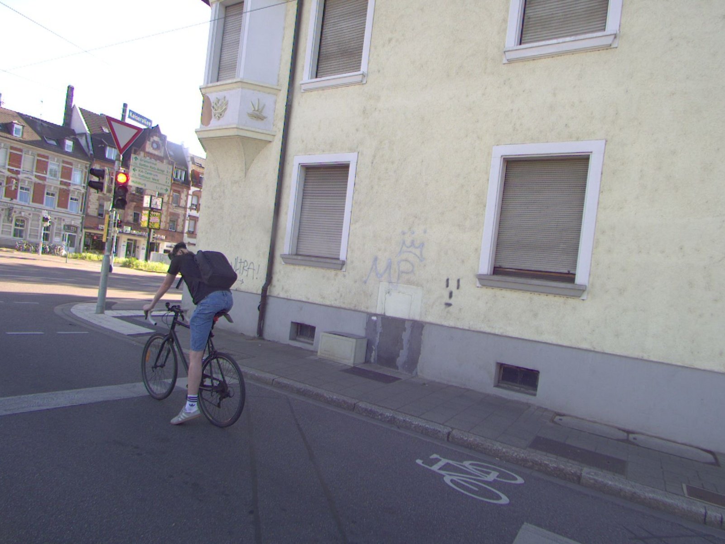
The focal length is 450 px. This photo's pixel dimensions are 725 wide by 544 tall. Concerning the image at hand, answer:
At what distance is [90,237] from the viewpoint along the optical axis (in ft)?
191

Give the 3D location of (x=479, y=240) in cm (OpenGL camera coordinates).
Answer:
(180, 47, -686)

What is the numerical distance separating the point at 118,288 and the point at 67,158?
4523 centimetres

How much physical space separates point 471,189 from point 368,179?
1945 millimetres

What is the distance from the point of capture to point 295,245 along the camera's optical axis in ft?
29.4

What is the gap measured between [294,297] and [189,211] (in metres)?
64.3

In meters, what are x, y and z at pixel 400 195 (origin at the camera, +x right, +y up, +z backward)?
(0.66, 1.25, -7.62)

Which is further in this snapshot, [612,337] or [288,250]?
[288,250]

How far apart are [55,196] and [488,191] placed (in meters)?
59.8

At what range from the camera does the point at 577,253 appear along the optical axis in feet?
20.4

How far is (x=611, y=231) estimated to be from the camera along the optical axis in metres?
5.89

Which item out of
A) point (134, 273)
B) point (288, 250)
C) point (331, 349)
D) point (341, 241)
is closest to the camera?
point (331, 349)

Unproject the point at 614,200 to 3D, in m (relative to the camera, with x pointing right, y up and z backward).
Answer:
(3.37, 0.92, -5.93)

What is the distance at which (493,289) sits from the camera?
6.69 m

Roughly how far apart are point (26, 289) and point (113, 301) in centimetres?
297

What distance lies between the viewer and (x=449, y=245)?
712cm

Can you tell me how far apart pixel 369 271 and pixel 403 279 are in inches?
27.4

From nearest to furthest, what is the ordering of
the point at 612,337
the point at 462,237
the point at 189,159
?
the point at 612,337
the point at 462,237
the point at 189,159

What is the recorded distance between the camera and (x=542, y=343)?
20.4 ft

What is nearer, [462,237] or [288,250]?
[462,237]

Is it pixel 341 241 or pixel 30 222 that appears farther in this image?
pixel 30 222

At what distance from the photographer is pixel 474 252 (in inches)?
272

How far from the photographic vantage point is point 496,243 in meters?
6.85
